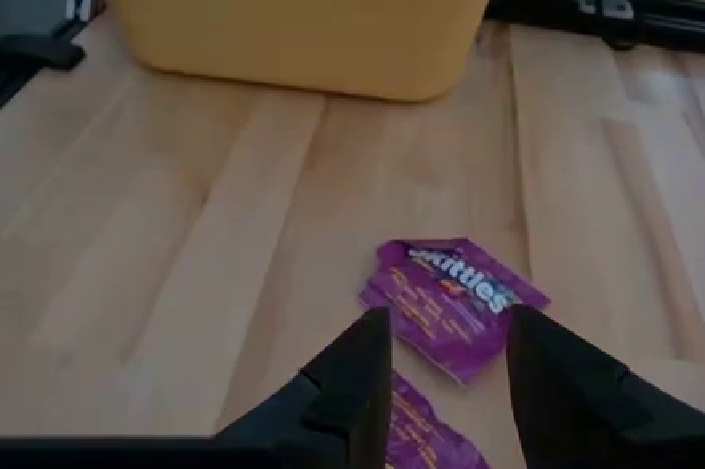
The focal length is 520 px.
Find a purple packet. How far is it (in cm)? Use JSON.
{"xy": [449, 288], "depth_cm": 25.6}
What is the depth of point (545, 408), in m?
0.079
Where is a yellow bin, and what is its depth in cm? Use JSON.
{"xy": [348, 20], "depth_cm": 31.3}
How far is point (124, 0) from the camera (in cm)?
31.4
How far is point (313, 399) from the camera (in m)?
0.066
